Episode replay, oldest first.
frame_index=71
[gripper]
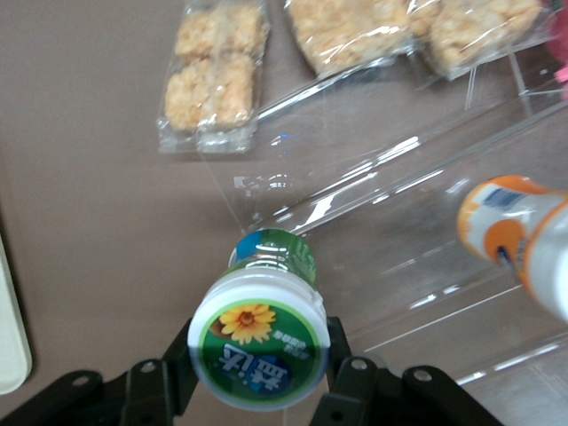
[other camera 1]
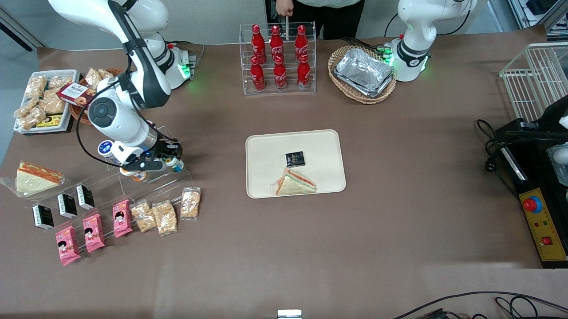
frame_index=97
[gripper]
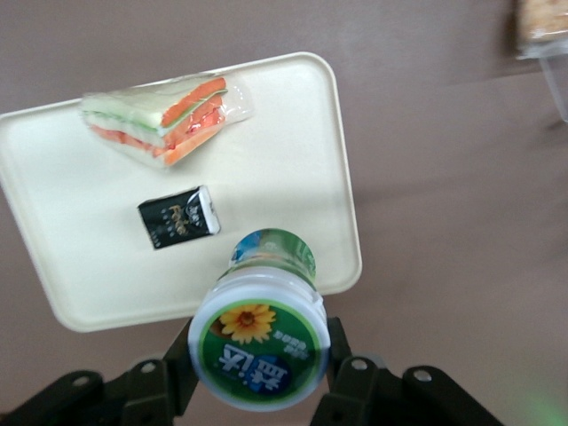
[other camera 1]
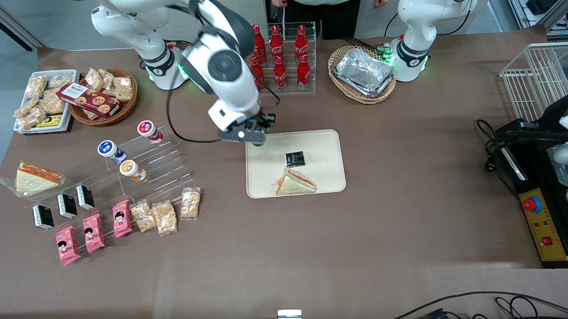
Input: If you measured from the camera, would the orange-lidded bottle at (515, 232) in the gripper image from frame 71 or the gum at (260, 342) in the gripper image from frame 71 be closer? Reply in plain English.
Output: That would be the gum.
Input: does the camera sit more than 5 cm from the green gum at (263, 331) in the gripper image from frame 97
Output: yes
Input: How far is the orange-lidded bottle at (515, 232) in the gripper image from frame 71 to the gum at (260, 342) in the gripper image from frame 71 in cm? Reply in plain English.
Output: Around 11.8 cm.
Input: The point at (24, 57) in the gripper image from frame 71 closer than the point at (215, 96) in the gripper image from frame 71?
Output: no
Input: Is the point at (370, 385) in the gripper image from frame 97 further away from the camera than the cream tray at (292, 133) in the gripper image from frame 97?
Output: no
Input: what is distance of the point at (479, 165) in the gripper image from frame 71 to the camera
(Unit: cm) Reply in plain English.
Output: Roughly 27.8 cm from the viewpoint.
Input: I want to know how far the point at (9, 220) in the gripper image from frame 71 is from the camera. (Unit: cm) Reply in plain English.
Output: The point at (9, 220) in the gripper image from frame 71 sits about 30.3 cm away.
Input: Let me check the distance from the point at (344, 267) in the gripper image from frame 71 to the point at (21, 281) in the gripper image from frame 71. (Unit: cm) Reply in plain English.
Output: Around 29.8 cm, point to point.
